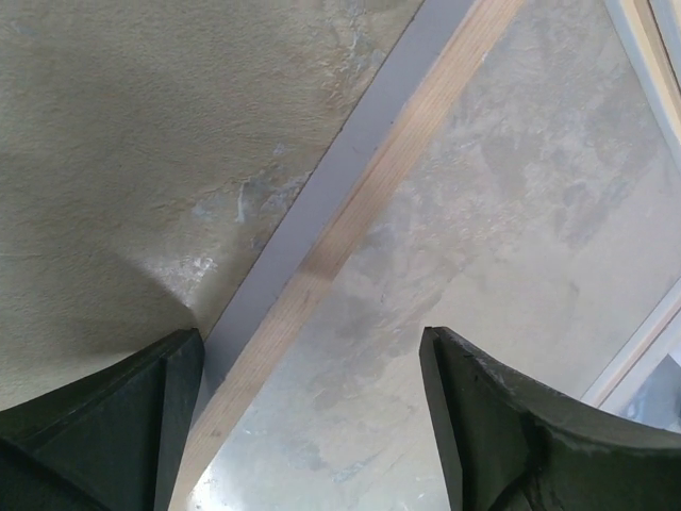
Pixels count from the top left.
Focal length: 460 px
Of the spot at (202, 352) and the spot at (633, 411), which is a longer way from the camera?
My answer is the spot at (633, 411).
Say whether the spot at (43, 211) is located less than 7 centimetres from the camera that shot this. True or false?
False.
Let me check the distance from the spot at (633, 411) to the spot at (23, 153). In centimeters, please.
About 50 centimetres, straight-line.
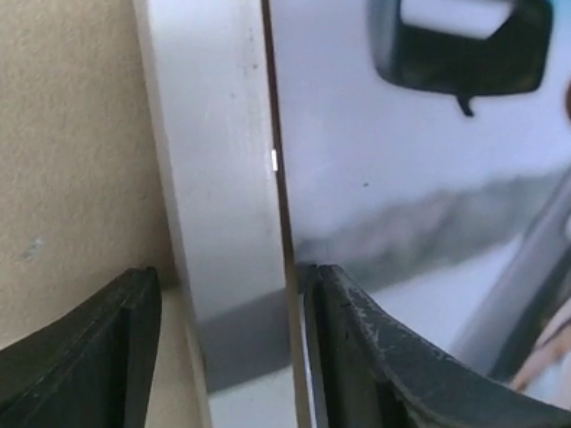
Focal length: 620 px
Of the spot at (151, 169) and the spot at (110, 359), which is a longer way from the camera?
My answer is the spot at (151, 169).
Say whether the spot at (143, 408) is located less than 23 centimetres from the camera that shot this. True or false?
True.
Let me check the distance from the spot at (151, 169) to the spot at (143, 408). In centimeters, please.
About 5 centimetres, straight-line.
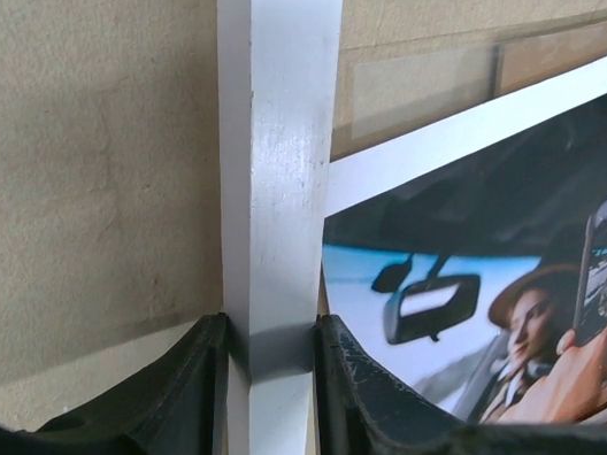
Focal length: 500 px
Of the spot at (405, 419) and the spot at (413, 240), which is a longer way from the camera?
My answer is the spot at (413, 240).
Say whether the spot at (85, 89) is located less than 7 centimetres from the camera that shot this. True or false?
False.
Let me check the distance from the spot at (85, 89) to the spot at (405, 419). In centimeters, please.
About 10 centimetres, straight-line.
